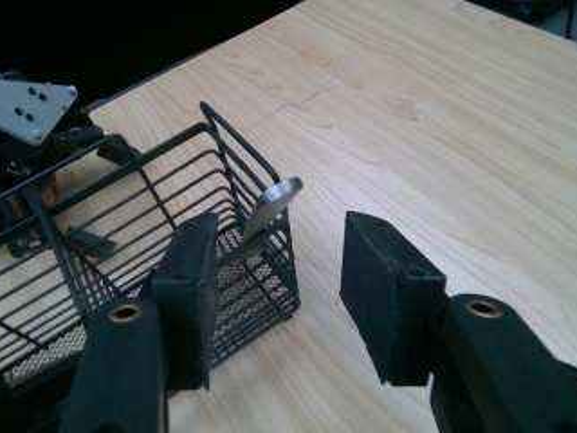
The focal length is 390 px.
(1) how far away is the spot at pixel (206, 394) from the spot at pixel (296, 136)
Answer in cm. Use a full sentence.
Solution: Taking depth into account, the spot at pixel (296, 136) and the spot at pixel (206, 394) are 23.3 centimetres apart.
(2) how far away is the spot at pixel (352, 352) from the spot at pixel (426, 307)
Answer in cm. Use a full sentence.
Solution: Taking depth into account, the spot at pixel (426, 307) and the spot at pixel (352, 352) are 19.3 centimetres apart.
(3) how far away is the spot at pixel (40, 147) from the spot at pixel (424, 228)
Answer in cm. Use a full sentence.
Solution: Taking depth into account, the spot at pixel (424, 228) and the spot at pixel (40, 147) are 29.6 centimetres apart.
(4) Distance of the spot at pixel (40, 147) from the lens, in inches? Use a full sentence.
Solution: The z-distance from the camera to the spot at pixel (40, 147) is 11.1 inches.
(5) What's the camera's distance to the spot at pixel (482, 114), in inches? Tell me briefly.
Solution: The spot at pixel (482, 114) sits 14.2 inches from the camera.
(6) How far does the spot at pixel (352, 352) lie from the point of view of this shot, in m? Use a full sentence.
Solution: Looking through the camera, the spot at pixel (352, 352) is about 0.254 metres away.
